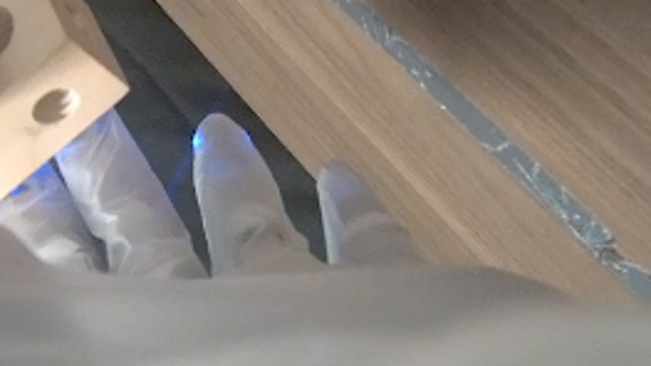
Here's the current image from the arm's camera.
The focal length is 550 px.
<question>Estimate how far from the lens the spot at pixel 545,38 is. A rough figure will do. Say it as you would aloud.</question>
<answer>nineteen centimetres</answer>
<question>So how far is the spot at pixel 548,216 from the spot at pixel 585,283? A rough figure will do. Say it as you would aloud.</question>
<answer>three centimetres</answer>
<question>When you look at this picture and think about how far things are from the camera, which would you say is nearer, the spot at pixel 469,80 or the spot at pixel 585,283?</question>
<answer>the spot at pixel 469,80</answer>
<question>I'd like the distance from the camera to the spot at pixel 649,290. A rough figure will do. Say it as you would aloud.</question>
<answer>twenty-three centimetres</answer>
